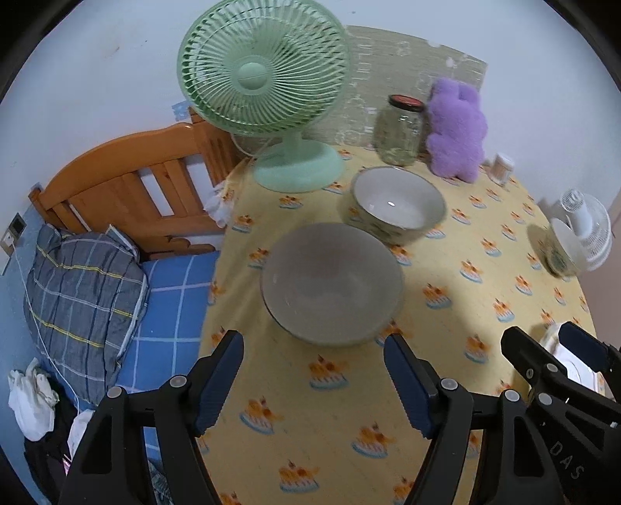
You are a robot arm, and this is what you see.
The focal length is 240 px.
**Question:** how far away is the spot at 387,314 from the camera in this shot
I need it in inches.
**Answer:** roughly 7.6 in

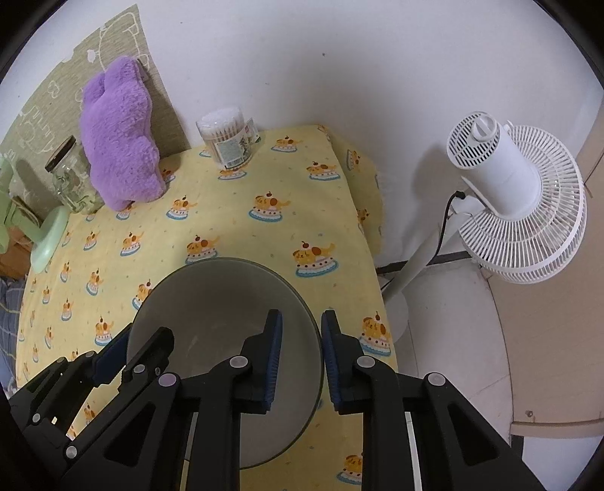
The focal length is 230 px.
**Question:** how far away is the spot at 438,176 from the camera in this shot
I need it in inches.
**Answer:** roughly 17.6 in

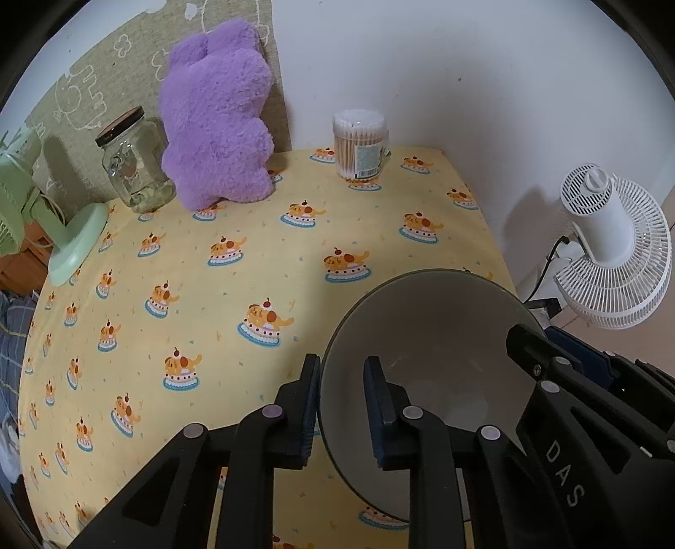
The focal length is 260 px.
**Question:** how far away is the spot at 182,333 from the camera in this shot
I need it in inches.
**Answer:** roughly 7.5 in

